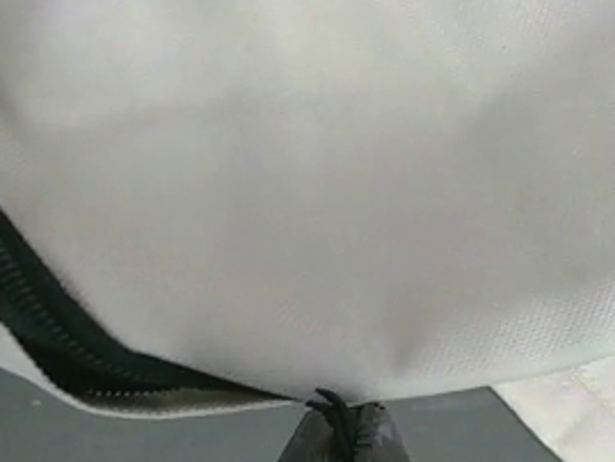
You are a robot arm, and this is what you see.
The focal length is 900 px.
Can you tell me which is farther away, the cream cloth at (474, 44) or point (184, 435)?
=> point (184, 435)
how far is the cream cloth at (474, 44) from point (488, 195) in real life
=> 3 cm
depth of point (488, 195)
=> 17 cm
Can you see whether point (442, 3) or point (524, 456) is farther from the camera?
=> point (524, 456)
